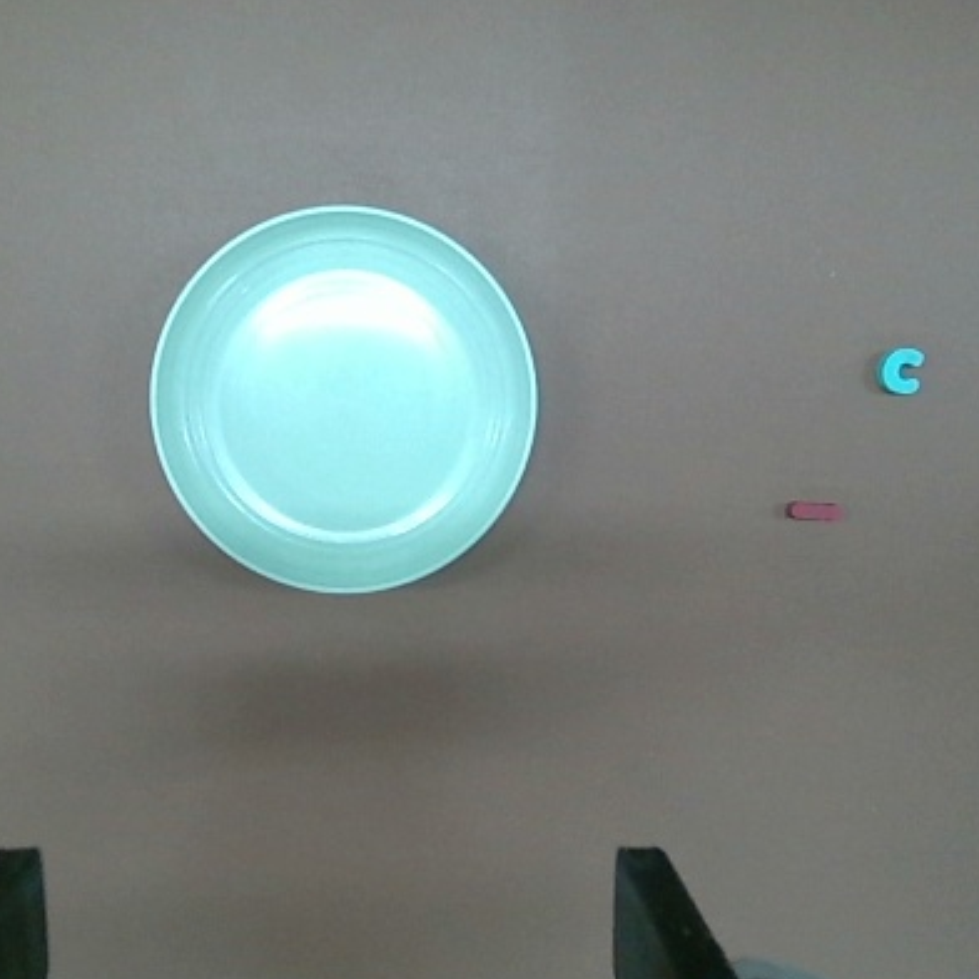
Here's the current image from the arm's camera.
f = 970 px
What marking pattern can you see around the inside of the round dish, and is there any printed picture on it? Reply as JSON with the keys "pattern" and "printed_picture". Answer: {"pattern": "concentric rings", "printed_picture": false}
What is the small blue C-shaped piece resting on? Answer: The small blue C-shaped piece is resting on the plain grey-brown surface.
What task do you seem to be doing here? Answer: I seem to be getting ready to pick up or move items on the surface, though nothing is gripped yet and the exact task isn't clear.
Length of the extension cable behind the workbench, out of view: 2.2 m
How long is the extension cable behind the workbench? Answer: The extension cable behind the workbench is 2.2 m long.
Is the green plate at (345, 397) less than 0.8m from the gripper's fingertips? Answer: yep
